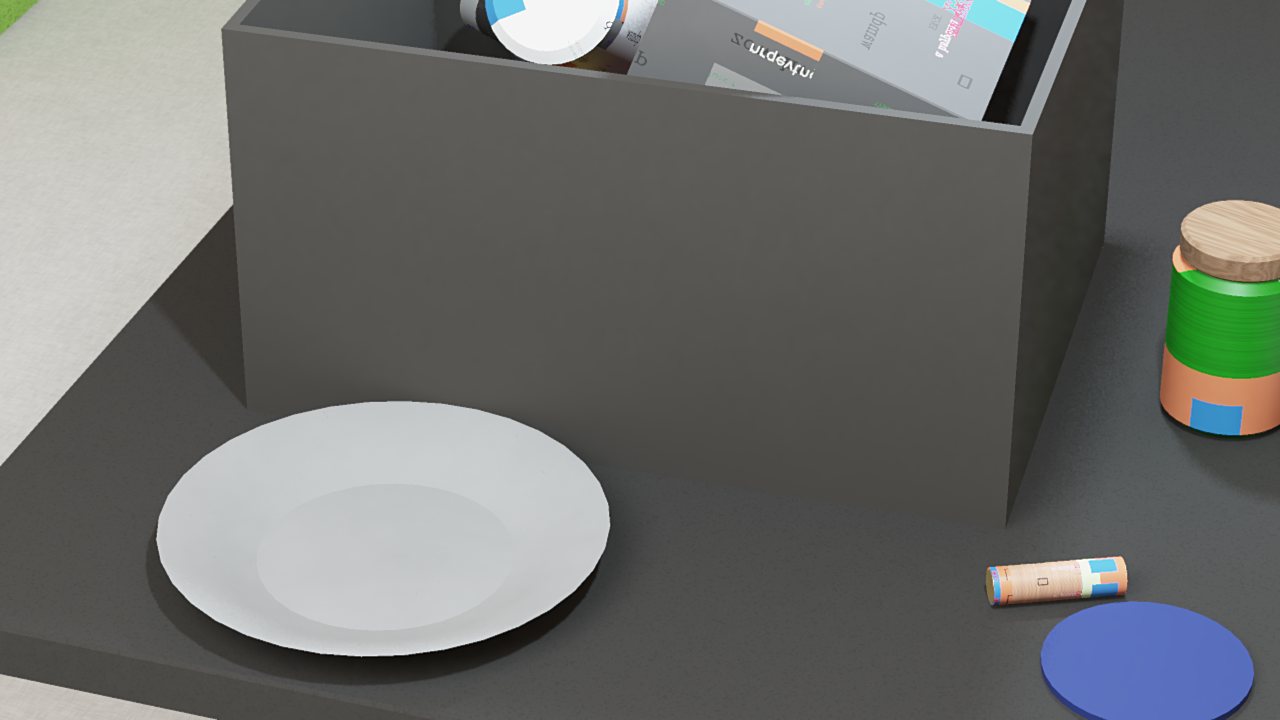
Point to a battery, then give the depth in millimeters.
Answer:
(1056, 581), 1636 millimeters

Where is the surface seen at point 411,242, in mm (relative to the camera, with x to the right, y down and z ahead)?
(-114, -58, 1710)

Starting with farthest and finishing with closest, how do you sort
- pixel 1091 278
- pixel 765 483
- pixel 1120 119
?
pixel 1120 119 > pixel 1091 278 > pixel 765 483

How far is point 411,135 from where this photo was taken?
5.504ft

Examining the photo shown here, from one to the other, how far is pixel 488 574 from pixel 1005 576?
0.248 m

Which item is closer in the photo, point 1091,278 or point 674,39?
point 674,39

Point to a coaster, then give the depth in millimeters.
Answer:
(1146,664), 1597 millimeters

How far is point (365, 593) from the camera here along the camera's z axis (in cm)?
164.5

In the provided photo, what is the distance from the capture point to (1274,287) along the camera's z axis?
172.2 centimetres

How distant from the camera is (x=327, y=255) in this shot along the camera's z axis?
1728 millimetres

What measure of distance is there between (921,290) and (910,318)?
1.7 cm

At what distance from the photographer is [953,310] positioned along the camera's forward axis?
1.643m

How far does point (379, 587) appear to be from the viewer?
1649 millimetres

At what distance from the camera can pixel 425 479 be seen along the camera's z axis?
1726 mm

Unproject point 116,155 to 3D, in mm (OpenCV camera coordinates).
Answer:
(-516, -202, 3394)

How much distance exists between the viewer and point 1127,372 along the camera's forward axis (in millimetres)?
1825

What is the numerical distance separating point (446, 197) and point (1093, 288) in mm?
406

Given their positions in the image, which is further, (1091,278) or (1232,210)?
(1091,278)

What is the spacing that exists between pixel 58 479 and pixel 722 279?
0.354 meters
